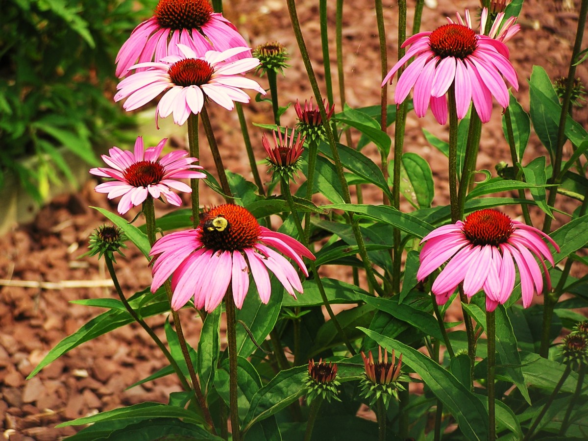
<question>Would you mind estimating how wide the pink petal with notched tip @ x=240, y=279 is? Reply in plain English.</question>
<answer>Best guess: 0.009m.</answer>
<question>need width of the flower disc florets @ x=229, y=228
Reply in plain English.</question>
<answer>Something like 0.033m.</answer>
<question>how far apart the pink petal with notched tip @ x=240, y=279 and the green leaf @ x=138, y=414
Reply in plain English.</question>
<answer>0.161m</answer>
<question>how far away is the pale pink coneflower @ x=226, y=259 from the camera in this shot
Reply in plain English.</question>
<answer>I'd estimate 0.571m.</answer>
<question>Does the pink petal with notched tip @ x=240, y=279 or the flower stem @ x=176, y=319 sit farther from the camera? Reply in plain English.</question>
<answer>The flower stem is further.</answer>
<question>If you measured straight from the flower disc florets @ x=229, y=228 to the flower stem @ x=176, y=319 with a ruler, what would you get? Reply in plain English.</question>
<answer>Straight line: 0.113m.</answer>
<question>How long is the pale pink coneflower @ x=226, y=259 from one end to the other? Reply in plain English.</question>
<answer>close to 0.088m</answer>
